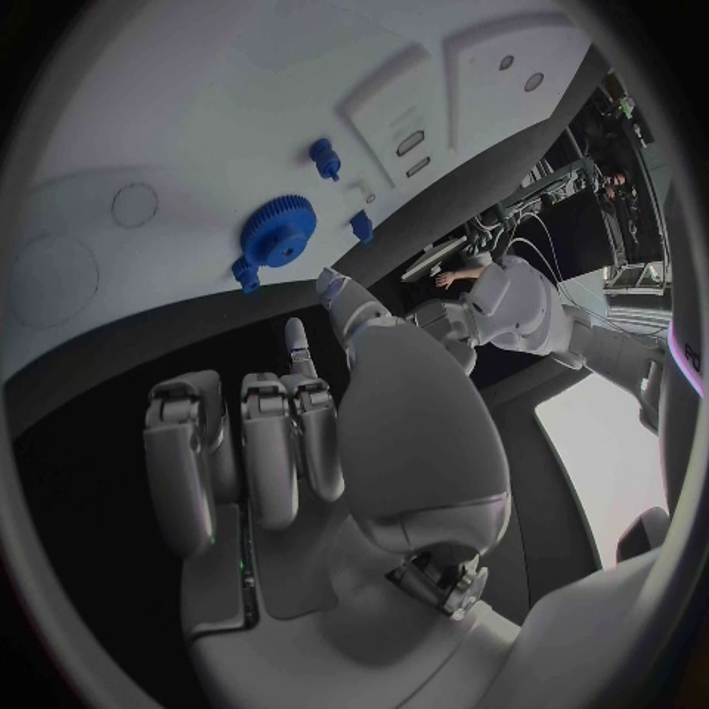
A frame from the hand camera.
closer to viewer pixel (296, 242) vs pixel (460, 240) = pixel (296, 242)
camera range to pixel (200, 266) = 0.116 m
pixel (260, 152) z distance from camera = 0.074 m
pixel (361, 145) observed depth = 0.105 m
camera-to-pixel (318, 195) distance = 0.134 m
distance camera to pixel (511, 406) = 2.103 m
